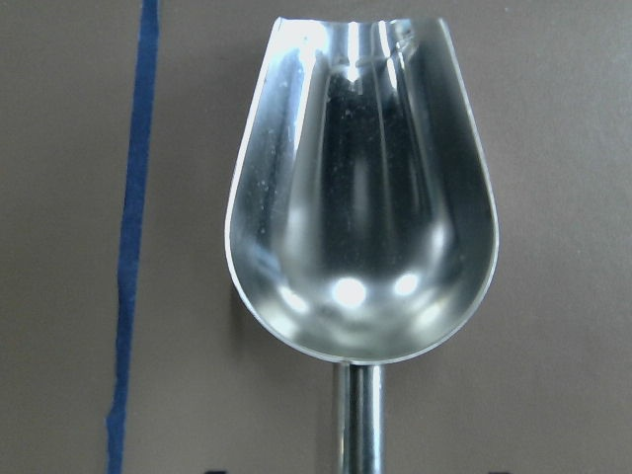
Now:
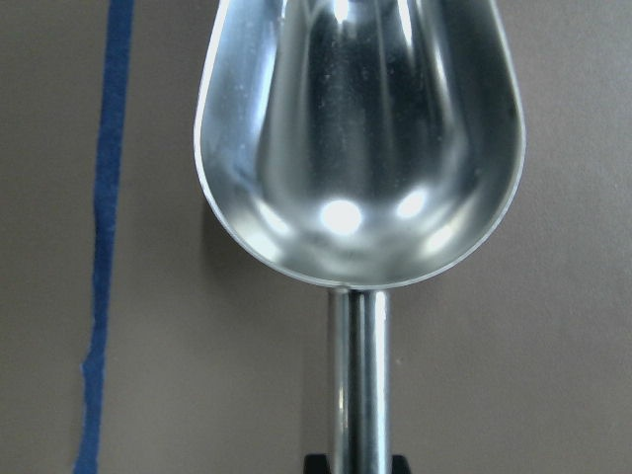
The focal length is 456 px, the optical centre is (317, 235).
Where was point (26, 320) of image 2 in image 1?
[59, 380]
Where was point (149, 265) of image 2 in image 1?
[165, 330]
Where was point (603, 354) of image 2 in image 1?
[575, 405]
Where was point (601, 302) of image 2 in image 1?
[571, 358]
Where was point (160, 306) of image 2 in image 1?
[174, 367]
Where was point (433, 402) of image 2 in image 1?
[419, 451]
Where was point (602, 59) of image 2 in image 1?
[559, 140]
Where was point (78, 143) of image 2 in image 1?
[105, 226]
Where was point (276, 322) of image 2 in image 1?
[276, 379]
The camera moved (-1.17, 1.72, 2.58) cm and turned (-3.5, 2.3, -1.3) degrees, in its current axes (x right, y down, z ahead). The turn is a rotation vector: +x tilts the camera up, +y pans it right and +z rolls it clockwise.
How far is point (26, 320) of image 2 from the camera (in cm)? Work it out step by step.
Same point in image 1: (59, 380)
Lens distortion: small
Corrected for the turn = (59, 380) rotated by (3.5, -2.3, 1.3) degrees = (36, 347)
Shift in y = 347 - 320 = 27 px
Pixels from centre = 347 - 235 = 112 px
Depth = (focal length * move down - pixels from centre * move ahead) / shift = (456 * 1.72 - 112 * 2.58) / 27 = (784.32 - 288.96) / 27 = 495.36 / 27 = 18.3 cm
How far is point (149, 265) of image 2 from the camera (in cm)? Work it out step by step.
Same point in image 1: (165, 330)
Lens distortion: small
Corrected for the turn = (165, 330) rotated by (3.5, -2.3, 1.3) degrees = (144, 299)
Shift in y = 299 - 265 = 34 px
Pixels from centre = 299 - 235 = 64 px
Depth = (focal length * move down - pixels from centre * move ahead) / shift = (456 * 1.72 - 64 * 2.58) / 34 = (784.32 - 165.12) / 34 = 619.2 / 34 = 18.2 cm
